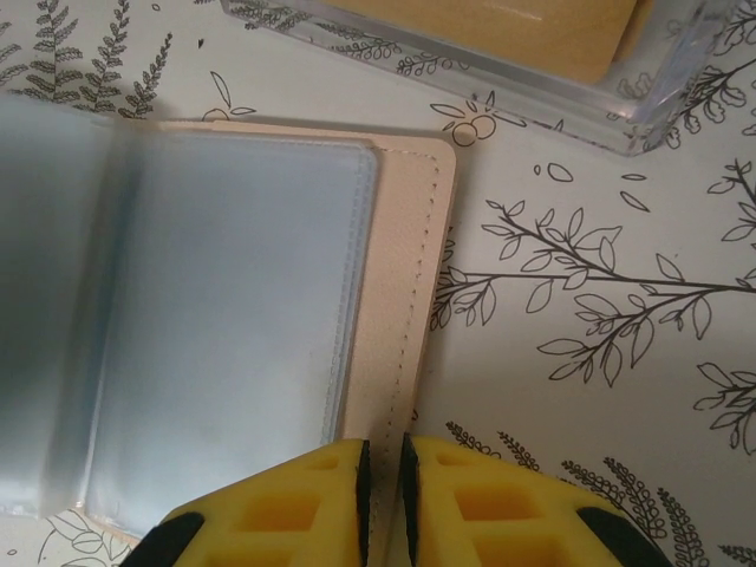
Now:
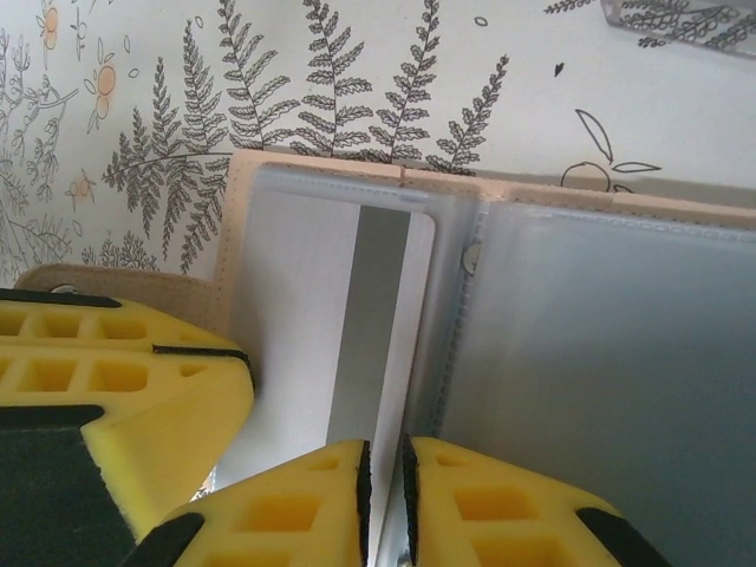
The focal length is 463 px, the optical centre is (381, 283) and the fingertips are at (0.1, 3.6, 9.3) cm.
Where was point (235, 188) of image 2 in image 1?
out of view
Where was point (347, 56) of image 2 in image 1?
[65, 29]
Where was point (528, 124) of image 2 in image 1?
[183, 82]
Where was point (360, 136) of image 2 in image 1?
[73, 94]
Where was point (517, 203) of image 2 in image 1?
[168, 133]
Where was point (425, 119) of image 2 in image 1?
[118, 80]
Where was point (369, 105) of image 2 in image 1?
[80, 70]
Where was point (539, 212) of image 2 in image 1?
[182, 138]
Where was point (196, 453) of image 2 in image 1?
out of view
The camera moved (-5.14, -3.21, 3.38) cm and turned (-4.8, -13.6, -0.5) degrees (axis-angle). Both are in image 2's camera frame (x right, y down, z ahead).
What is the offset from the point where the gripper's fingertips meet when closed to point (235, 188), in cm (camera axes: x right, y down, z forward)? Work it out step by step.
Match in image 1: out of view, so can't triangulate
Depth by eye ≈ 13.6 cm
Right of the camera = (x - centre x) × depth / focal length = (235 - 381) × 13.6 / 463 = -4.3 cm
Down from the camera = (y - centre y) × depth / focal length = (188 - 283) × 13.6 / 463 = -2.8 cm
Offset = (right, down, depth) - fingertips = (-4.3, -2.8, 13.6) - (0.1, 3.6, 9.3) = (-4.4, -6.4, 4.3) cm
Between the fingers? no
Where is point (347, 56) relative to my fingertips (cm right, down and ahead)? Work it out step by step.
Match in image 1: (65, 29)
Lens distortion: small
With the camera's turn undone = (65, 29) rotated by (4.8, 13.6, 0.5) degrees = (198, 9)
Disparity in x = 198 - 347 = -149 px
Pixels from centre = 198 - 381 = -183 px
Depth = (focal length × move right - pixels from centre × move ahead) / disparity = (463 × (-5.14) - (-183) × 3.38) / (-149) = (-2379.82 - (-618.54)) / (-149) = -1761.28 / (-149) = 11.8 cm
Right of the camera = (x - centre x) × depth / focal length = (347 - 381) × 11.8 / 463 = -0.9 cm
Down from the camera = (y - centre y) × depth / focal length = (56 - 283) × 11.8 / 463 = -5.8 cm
Offset = (right, down, depth) - fingertips = (-0.9, -5.8, 11.8) - (0.1, 3.6, 9.3) = (-1.0, -9.4, 2.5) cm
Between the fingers? no
